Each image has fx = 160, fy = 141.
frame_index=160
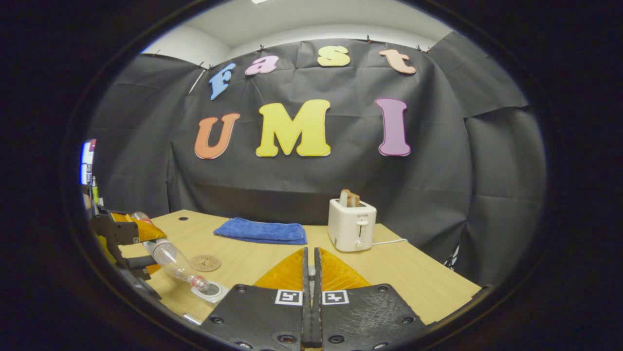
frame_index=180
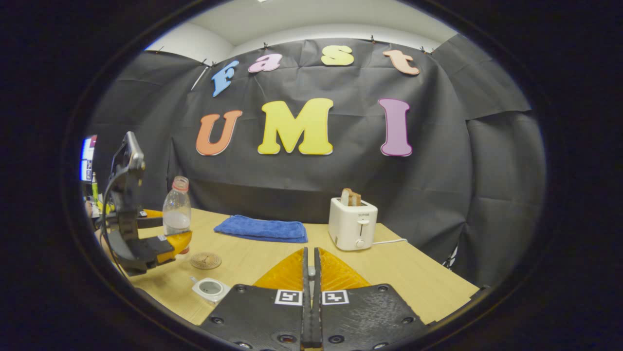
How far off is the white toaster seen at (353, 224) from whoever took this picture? 0.408 m.
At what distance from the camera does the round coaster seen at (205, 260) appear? 0.285 m.
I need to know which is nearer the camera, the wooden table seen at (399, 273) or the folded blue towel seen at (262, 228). The wooden table.
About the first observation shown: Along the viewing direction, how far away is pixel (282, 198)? 0.654 m.
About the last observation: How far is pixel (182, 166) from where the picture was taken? 0.709 m.
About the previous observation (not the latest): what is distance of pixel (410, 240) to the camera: 0.550 m.
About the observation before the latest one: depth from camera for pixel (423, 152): 0.524 m.
